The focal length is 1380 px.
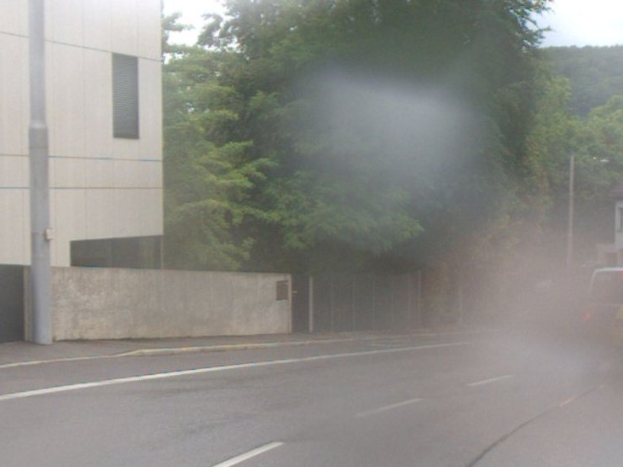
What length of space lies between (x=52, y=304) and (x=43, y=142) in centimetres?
272

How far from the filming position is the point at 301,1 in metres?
37.4

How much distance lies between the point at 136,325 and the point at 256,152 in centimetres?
1158

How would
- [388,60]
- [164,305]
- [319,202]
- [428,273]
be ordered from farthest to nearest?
[428,273] > [388,60] > [319,202] > [164,305]

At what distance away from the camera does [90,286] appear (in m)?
26.4

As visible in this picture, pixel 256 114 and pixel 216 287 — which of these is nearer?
pixel 216 287

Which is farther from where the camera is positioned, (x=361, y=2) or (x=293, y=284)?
(x=361, y=2)

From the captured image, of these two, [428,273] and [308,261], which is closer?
[308,261]

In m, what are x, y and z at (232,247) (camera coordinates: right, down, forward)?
(-2.01, 0.33, 34.79)

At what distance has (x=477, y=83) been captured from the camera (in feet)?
130

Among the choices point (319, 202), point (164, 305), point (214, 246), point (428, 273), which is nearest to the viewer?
point (164, 305)

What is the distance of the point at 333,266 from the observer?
127 ft

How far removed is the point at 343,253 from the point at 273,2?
7634 mm

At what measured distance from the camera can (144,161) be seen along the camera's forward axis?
31827 mm

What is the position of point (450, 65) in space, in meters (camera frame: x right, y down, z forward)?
(3.96, -4.58, 39.67)

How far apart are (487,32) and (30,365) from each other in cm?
2235

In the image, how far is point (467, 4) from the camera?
4068 centimetres

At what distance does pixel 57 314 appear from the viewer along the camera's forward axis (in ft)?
82.7

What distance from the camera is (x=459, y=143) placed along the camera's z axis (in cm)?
4061

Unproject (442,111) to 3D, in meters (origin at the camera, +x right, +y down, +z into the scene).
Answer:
(3.81, -3.39, 40.37)

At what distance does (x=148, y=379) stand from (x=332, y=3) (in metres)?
25.6

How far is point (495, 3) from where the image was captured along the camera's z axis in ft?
131

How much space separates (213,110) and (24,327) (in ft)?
58.9
